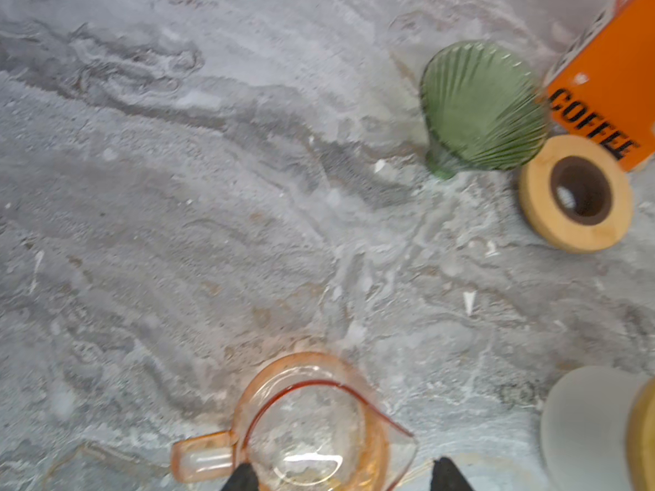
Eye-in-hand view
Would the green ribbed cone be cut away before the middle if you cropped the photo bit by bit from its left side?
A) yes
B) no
B
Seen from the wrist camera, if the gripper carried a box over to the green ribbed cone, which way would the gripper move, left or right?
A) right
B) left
A
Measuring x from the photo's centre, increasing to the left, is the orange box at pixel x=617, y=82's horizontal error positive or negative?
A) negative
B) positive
A
